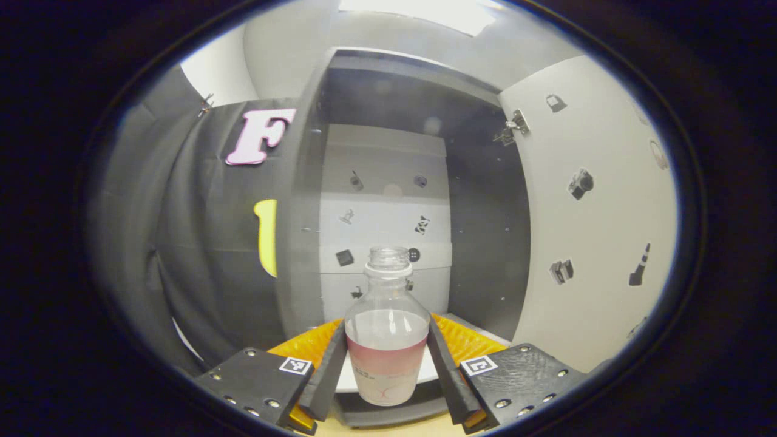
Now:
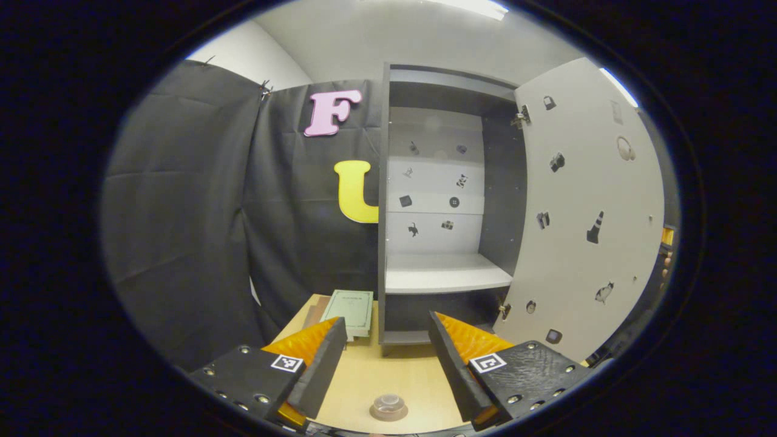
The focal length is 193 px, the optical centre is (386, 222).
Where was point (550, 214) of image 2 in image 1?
[573, 262]
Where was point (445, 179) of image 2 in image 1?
[399, 223]
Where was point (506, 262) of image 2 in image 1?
[496, 324]
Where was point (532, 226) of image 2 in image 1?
[543, 281]
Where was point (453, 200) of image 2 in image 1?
[411, 252]
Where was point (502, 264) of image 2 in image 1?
[489, 327]
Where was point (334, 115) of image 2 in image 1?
[263, 139]
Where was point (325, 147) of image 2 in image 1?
[246, 181]
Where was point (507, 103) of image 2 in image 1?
[491, 110]
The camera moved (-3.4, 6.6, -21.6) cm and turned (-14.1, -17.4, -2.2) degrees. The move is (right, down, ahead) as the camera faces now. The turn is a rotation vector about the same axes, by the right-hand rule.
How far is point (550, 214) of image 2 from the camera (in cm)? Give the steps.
Same point in image 1: (573, 262)
Lens distortion: too large to triangulate
Depth by eye ≈ 31.6 cm
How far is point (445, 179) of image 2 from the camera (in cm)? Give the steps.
Same point in image 1: (399, 223)
Lens distortion: too large to triangulate
Depth by eye ≈ 70.1 cm
